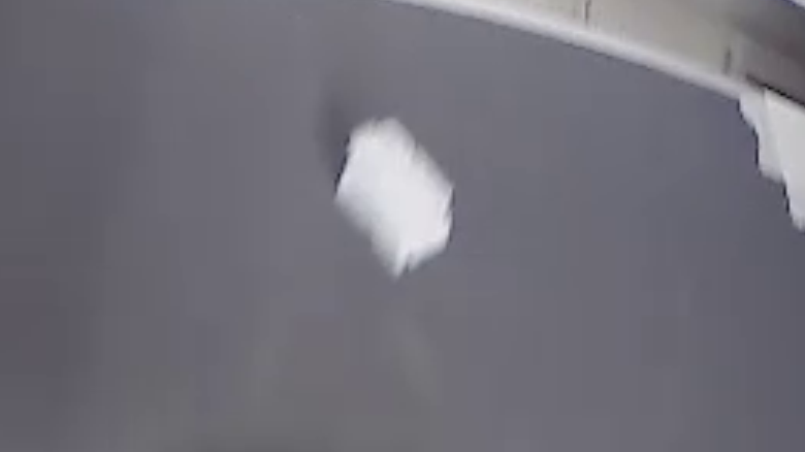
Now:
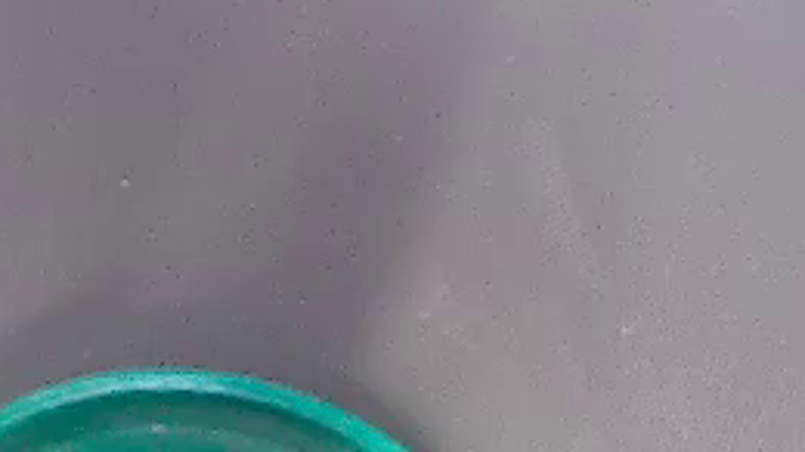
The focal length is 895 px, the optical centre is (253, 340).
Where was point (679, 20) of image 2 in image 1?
[483, 205]
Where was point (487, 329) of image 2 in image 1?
[388, 428]
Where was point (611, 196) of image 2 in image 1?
[449, 335]
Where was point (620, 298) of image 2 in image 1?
[465, 393]
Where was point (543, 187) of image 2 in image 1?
[406, 340]
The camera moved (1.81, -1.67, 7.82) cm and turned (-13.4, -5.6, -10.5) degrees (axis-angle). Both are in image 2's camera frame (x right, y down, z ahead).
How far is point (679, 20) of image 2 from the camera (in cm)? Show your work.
In image 1: (483, 205)
Lens distortion: too large to triangulate
Estimated depth ≈ 11.0 cm
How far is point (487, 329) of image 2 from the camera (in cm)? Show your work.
In image 1: (388, 428)
Lens distortion: too large to triangulate
Estimated depth ≈ 10.5 cm
